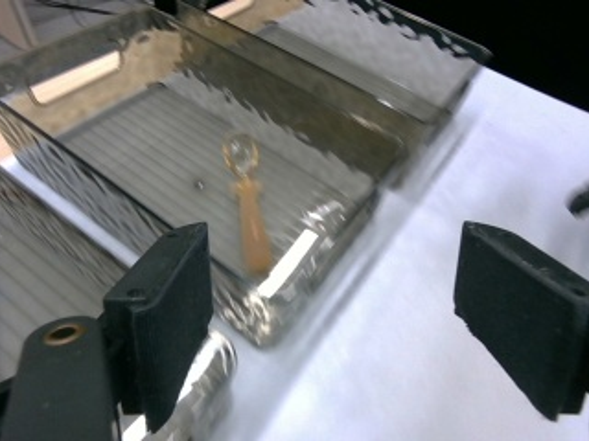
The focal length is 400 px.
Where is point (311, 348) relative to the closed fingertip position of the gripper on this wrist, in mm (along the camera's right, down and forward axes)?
(0, 75, 145)

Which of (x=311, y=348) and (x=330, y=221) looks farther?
(x=330, y=221)

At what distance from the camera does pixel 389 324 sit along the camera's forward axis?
0.275 metres

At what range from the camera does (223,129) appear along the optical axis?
0.371 metres

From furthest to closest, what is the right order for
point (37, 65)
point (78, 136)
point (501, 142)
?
point (501, 142) → point (78, 136) → point (37, 65)

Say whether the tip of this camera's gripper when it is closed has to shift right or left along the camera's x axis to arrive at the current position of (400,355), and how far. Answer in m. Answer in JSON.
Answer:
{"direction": "right", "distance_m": 0.058}

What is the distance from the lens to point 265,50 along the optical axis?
0.336 m

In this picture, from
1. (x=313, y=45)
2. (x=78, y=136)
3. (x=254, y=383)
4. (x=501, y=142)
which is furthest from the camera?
(x=313, y=45)

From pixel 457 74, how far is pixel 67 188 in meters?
0.370

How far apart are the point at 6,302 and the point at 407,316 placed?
0.861ft

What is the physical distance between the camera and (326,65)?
18.00 inches

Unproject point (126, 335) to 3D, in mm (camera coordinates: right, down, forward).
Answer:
(-28, 19, 66)

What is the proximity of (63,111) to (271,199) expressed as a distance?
18.9 cm

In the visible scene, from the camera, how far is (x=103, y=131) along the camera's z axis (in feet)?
1.146

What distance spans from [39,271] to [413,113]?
36.7cm

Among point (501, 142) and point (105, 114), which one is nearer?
point (105, 114)

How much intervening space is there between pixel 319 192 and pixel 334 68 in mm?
192

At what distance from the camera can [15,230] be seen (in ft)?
0.925

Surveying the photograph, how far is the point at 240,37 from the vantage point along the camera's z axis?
345 millimetres

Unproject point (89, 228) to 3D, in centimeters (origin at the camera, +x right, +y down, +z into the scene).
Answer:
(-14.8, 0.6, 28.9)

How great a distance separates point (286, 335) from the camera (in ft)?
0.859

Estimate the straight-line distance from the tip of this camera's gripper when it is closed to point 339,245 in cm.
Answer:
14.3

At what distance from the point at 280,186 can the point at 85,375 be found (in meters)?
0.286

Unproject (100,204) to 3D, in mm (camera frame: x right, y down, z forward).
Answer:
(-126, -10, 262)

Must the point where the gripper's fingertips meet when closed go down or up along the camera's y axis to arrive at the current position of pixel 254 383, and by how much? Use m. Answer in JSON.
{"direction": "down", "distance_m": 0.091}

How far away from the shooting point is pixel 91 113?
0.357 metres
